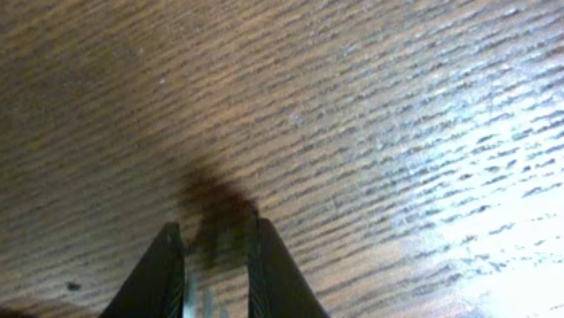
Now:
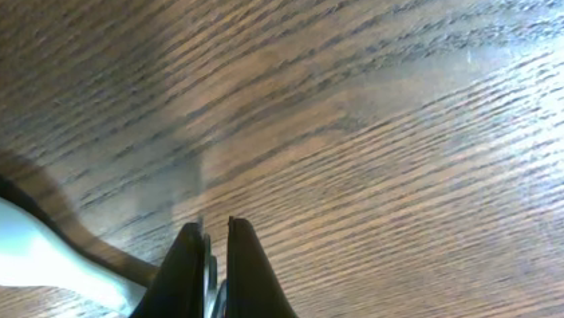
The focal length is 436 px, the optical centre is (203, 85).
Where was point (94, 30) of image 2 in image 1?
[233, 201]
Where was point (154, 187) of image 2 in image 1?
out of view
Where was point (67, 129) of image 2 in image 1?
hidden
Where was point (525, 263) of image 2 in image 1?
out of view
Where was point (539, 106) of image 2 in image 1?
out of view
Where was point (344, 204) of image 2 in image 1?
out of view
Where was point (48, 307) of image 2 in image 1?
out of view
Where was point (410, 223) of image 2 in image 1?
out of view
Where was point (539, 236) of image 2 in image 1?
out of view
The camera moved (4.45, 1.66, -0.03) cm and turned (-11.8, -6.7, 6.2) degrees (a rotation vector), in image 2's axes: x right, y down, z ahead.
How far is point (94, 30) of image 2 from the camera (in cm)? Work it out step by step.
Same point in image 1: (233, 201)
Lens distortion: small
With the camera's turn undone = (233, 201) rotated by (11.8, 6.7, -6.2) degrees = (291, 103)
Disparity in x = 291 - 94 = 197 px
Pixels from centre = 291 - 203 = 88 px
Depth = (focal length * move right - pixels from centre * move ahead) / disparity = (436 * 4.45 - 88 * (-0.03)) / 197 = (1940.2 - (-2.64)) / 197 = 1942.84 / 197 = 9.9 cm
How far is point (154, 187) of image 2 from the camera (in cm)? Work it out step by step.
Same point in image 1: out of view, so can't triangulate
Depth ~ 11.4 cm
